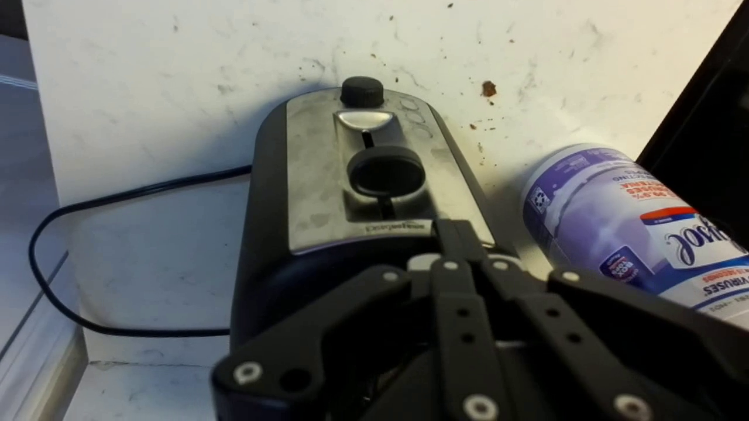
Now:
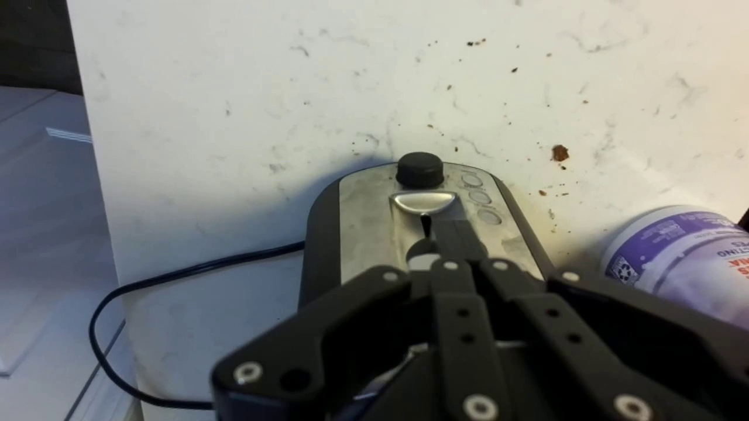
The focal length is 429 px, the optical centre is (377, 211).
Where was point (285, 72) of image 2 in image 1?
out of view
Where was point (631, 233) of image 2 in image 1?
[547, 166]
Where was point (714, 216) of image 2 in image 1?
[614, 151]
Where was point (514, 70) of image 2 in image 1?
[450, 5]
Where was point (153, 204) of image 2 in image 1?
[96, 121]
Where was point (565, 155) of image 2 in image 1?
[493, 91]
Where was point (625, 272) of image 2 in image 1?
[540, 199]
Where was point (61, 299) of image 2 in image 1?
out of view
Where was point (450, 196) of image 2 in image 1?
[389, 115]
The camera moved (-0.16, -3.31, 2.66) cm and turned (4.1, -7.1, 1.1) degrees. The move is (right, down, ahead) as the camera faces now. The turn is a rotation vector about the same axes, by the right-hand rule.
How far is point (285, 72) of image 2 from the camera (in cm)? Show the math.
Match in image 1: out of view, so can't triangulate
Depth ≈ 26.4 cm
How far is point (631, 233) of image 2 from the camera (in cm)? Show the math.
Match in image 1: (547, 166)
Lens distortion: small
Without the rotation = (547, 166) rotated by (-4.1, 7.1, -1.1) degrees = (610, 191)
Parallax in y = 191 - 233 = -42 px
Pixels from centre = 191 - 211 = -20 px
Depth = (focal length · move down - pixels from centre · move ahead) / parallax = (429 · (-3.31) - (-20) · 2.66) / (-42) = (-1419.99 - (-53.2)) / (-42) = -1366.79 / (-42) = 32.5 cm
